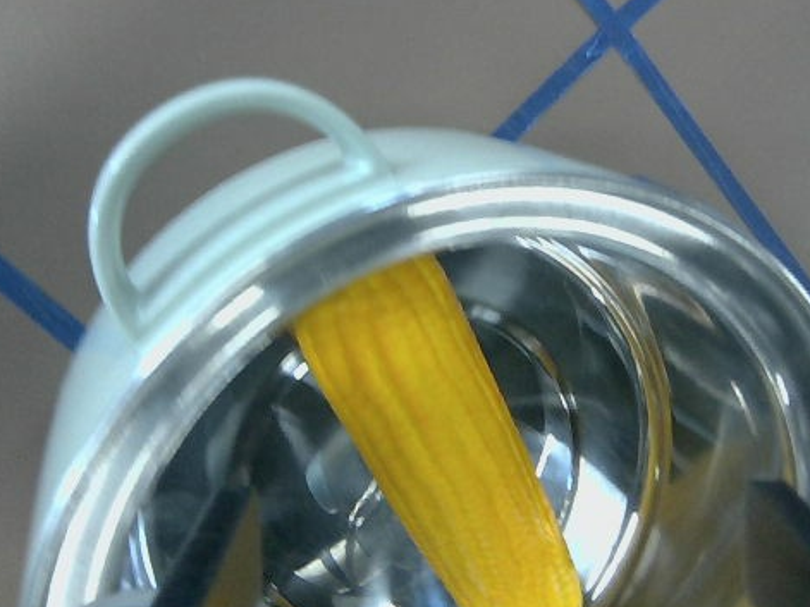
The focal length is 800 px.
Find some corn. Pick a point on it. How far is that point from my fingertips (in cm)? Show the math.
Where the fingertips would meet: at (494, 501), depth: about 16.0 cm
Corn: at (391, 351), depth: about 22.4 cm
Forward = object depth - fingertip depth = 22.4 - 16.0 = 6.4 cm
Right of the fingertips: about -2.4 cm
Down from the fingertips: about -1.9 cm
Straight-line distance = sqrt(forward^2 + right^2 + down^2) = sqrt(6.4^2 + (-2.4)^2 + (-1.9)^2) = 7.1 cm
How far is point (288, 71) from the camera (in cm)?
29.6
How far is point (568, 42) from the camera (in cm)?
33.0
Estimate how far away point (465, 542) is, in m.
0.241
